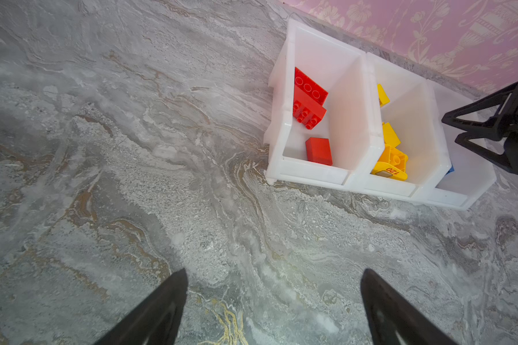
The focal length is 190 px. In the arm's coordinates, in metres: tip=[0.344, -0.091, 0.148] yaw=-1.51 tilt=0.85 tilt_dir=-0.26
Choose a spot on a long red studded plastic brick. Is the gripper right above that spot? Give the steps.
Long red studded plastic brick: pixel (308, 85)
Spot straight below the gripper: (229, 258)
Offset right in the picture ≈ 0.098 m
Offset up in the picture ≈ 0.226 m
Picture right, in the arm's axes = (cos(yaw), sin(yaw)) = (cos(-1.51), sin(-1.51)) = (0.061, -0.998)
Picture up, in the arm's axes = (-sin(yaw), cos(yaw)) = (0.998, 0.061)
Move = offset right × picture right + offset up × picture up = 0.098 × (0.061, -0.998) + 0.226 × (0.998, 0.061) = (0.232, -0.084) m
New position = tip + move = (0.344, -0.091) + (0.232, -0.084) = (0.576, -0.175) m
Length of the move = √(0.232² + (-0.084)²) = 0.247 m
Lined up (within 0.02 m)? 0.247 ≥ 0.02, so no
